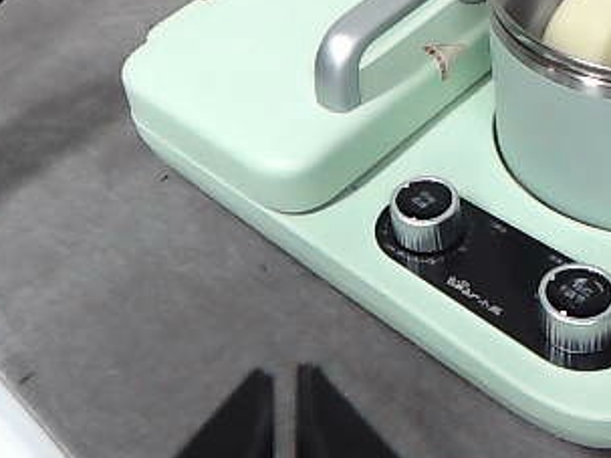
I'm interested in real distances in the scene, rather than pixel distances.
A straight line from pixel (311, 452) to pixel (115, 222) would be forty-eight centimetres long.
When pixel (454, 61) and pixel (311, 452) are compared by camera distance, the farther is pixel (454, 61).
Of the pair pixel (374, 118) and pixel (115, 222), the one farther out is pixel (115, 222).
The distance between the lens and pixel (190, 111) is forty-eight centimetres.
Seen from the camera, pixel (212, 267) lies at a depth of fifty-two centimetres.
